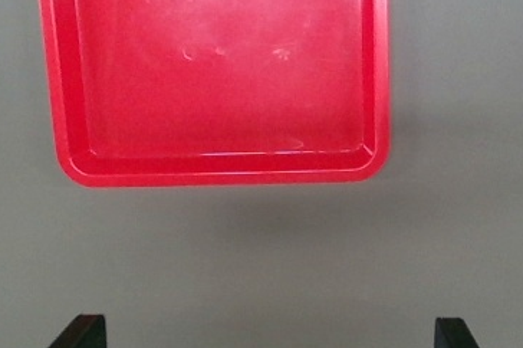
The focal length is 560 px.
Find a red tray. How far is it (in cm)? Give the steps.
Location: (219, 36)
Opposite edges: (46, 52), (387, 41)
Apparent size = √((387 - 46)² + (52 - 41)²) = 341 px
Real size ≈ 32.6 cm
Depth = focal length × real size / apparent size = 560 × 32.6 / 341 = 53.5 cm
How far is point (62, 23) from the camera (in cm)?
53.7
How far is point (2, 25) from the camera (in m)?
0.559
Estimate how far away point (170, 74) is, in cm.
56.6
